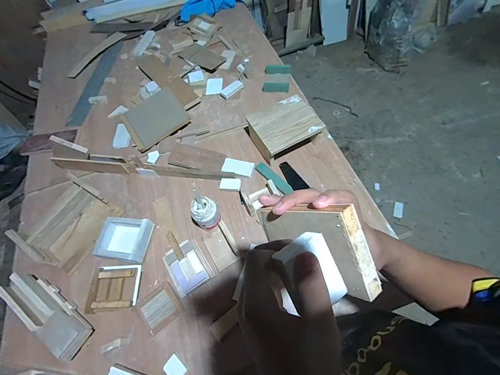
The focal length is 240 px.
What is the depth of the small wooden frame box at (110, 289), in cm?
69.8
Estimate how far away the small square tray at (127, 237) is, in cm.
76.2
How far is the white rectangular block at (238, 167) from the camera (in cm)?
88.1
